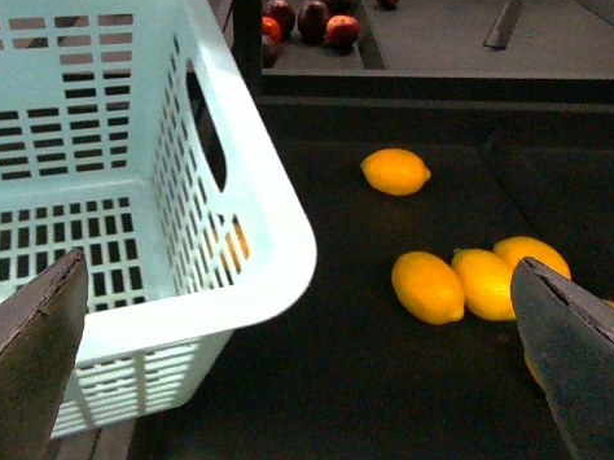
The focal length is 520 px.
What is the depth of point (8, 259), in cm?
39.9
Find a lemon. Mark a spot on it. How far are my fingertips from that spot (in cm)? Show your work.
Where the fingertips would meet: pixel (297, 272), depth: about 10.0 cm
Lemon: pixel (428, 287), depth: about 51.0 cm
Forward = object depth - fingertip depth = 51.0 - 10.0 = 41.0 cm
Right of the fingertips: about 16.2 cm
Down from the fingertips: about 10.7 cm
Straight-line distance = sqrt(forward^2 + right^2 + down^2) = sqrt(41.0^2 + 16.2^2 + 10.7^2) = 45.4 cm
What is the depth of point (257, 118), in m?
0.262
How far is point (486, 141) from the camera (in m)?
0.815
